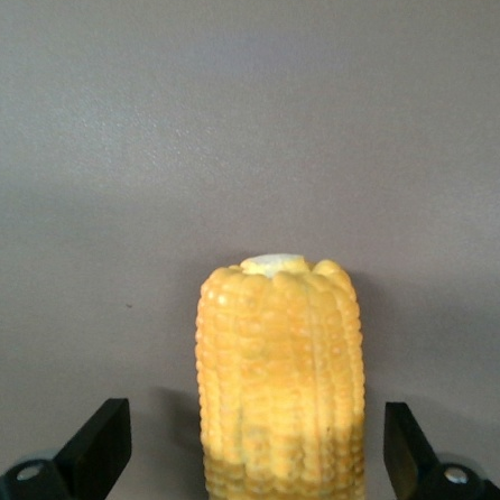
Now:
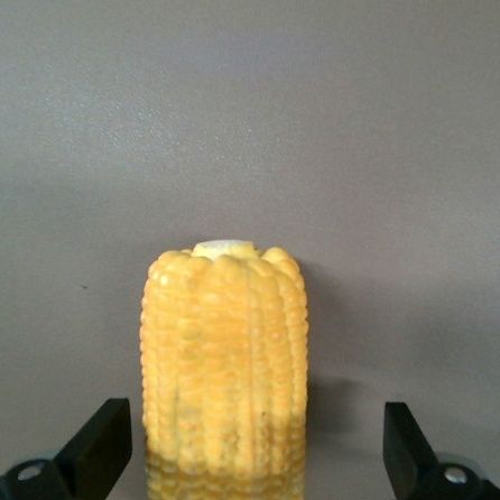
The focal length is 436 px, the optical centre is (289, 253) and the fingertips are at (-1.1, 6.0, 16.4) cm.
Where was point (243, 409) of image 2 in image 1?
[308, 425]
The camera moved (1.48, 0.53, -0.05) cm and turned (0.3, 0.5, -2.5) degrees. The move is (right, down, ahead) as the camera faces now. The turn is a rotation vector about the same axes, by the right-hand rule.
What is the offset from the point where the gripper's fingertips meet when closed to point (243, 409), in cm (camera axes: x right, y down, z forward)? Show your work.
Same point in image 1: (308, 425)
Lens distortion: small
With the camera's turn undone = (308, 425) rotated by (-0.3, -0.5, 2.5) degrees = (297, 428)
Parallax in x = 297 - 243 = 54 px
Pixels from centre = 297 - 289 = 8 px
Depth = (focal length * move right - pixels from centre * move ahead) / parallax = (436 * 1.48 - 8 * (-0.05)) / 54 = (645.28 - (-0.4)) / 54 = 645.68 / 54 = 12.0 cm
Right of the camera = (x - centre x) * depth / focal length = (243 - 289) * 12.0 / 436 = -1.3 cm
Down from the camera = (y - centre y) * depth / focal length = (409 - 253) * 12.0 / 436 = 4.3 cm
Offset = (right, down, depth) - fingertips = (-1.3, 4.3, 12.0) - (-1.1, 6.0, 16.4) = (-0.2, -1.7, -4.4) cm
Would closing now pinch that exact spot? no
